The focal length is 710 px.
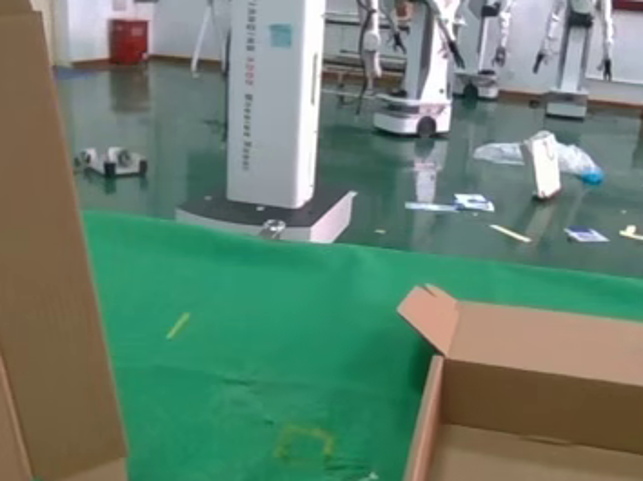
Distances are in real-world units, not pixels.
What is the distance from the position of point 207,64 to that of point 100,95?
46.89 inches

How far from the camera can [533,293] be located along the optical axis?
0.72m

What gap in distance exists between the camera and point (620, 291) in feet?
2.43

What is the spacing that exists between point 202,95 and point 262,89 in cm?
327.4

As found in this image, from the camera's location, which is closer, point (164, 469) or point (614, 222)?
point (164, 469)

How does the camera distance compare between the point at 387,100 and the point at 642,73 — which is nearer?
the point at 387,100

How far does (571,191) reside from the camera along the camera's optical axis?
3.82 metres

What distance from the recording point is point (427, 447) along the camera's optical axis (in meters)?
0.40

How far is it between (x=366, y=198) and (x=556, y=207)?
0.98 metres

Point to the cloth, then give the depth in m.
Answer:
(269, 418), 0.493 m

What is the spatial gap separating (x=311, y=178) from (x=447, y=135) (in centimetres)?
265.7

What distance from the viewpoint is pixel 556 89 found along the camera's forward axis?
5798 mm

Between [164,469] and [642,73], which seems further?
[642,73]

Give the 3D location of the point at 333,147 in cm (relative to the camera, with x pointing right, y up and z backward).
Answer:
(7.9, 57.1, -443.3)

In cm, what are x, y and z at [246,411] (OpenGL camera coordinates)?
(-5.2, -11.9, -49.9)

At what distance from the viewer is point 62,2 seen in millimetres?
5729

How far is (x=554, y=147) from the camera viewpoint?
151.60 inches

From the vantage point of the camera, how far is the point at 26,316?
354mm
